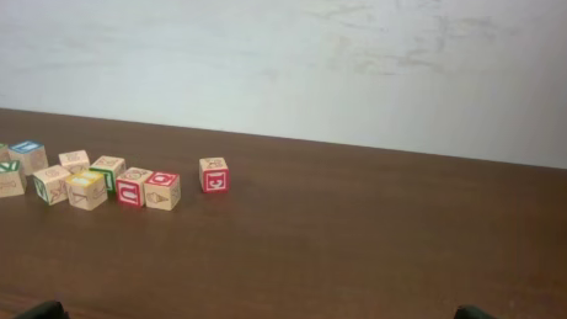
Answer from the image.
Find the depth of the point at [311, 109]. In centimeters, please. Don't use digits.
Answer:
Sixty centimetres.
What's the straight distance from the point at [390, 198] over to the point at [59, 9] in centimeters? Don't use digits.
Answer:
Fifty-four centimetres.
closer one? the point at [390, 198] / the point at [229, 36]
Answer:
The point at [390, 198].
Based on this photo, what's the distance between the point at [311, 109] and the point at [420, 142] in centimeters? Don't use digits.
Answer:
Seventeen centimetres.
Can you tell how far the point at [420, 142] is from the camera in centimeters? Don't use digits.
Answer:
Sixty-one centimetres.
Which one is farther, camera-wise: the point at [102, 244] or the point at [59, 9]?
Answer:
The point at [59, 9].
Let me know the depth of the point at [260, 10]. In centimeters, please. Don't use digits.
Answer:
Fifty-five centimetres.
